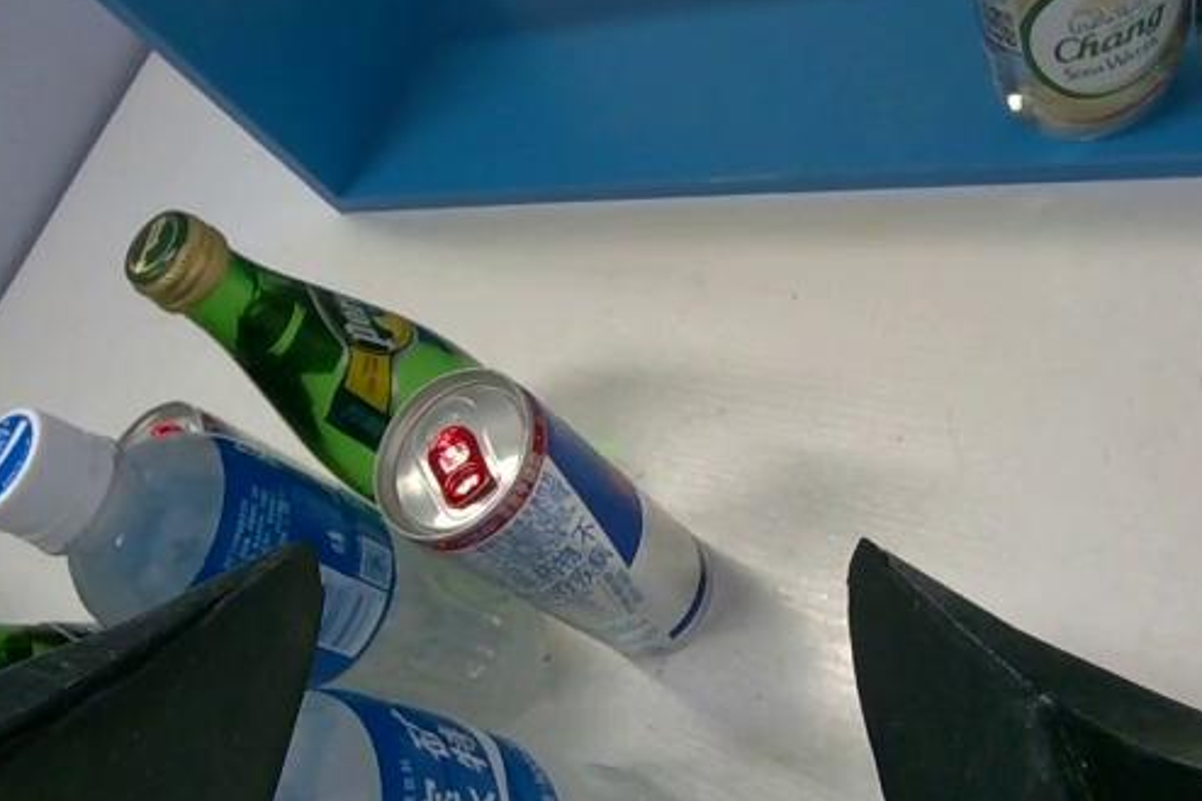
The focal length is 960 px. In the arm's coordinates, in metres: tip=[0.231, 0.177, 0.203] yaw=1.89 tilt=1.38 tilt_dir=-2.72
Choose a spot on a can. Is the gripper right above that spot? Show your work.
Can: pixel (487, 480)
Spot straight below the gripper: (897, 762)
Gap right in the image ≈ -0.065 m
Gap up in the image ≈ 0.056 m
Image right, in the arm's axes = (cos(yaw), sin(yaw)) = (cos(1.89), sin(1.89)) = (-0.314, 0.949)
Image up, in the arm's axes = (-sin(yaw), cos(yaw)) = (-0.949, -0.314)
Move = gap right × image right + gap up × image up = -0.065 × (-0.314, 0.949) + 0.056 × (-0.949, -0.314) = (-0.033, -0.079) m
Target = tip + move = (0.231, 0.177) + (-0.033, -0.079) = (0.198, 0.098) m
Distance to move = √((-0.033)² + (-0.079)²) = 0.086 m
Lined up (within 0.02 m)? 0.086 ≥ 0.02, so no
